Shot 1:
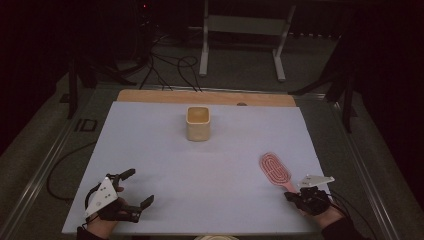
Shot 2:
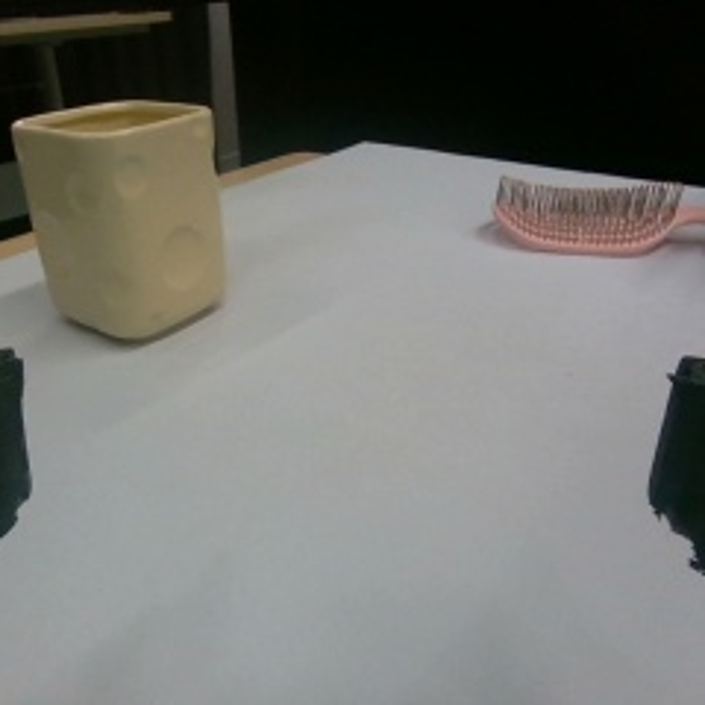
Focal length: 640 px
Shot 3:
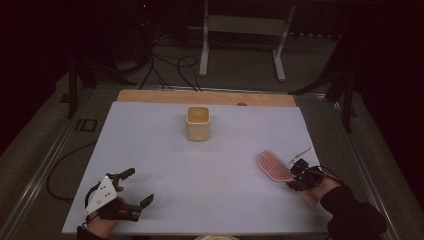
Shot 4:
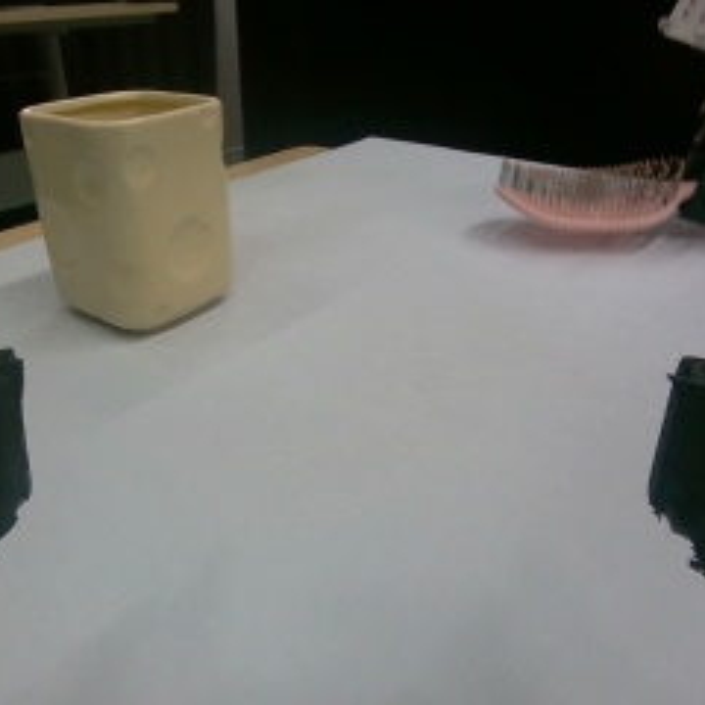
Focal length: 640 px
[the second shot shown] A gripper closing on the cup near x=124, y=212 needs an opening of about 9.9 cm.
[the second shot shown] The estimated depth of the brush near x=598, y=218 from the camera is 42.9 cm.
